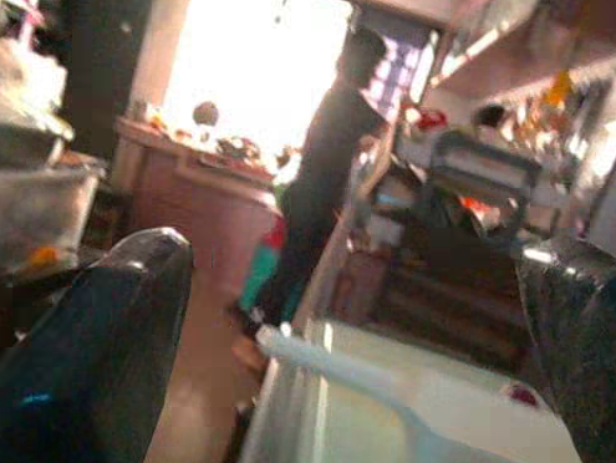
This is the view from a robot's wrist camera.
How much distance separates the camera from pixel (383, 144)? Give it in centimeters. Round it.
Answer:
127 centimeters
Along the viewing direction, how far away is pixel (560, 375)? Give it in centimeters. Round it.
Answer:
9 centimeters
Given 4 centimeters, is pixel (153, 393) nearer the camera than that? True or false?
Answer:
False
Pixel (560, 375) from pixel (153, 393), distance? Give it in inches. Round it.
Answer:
3 inches
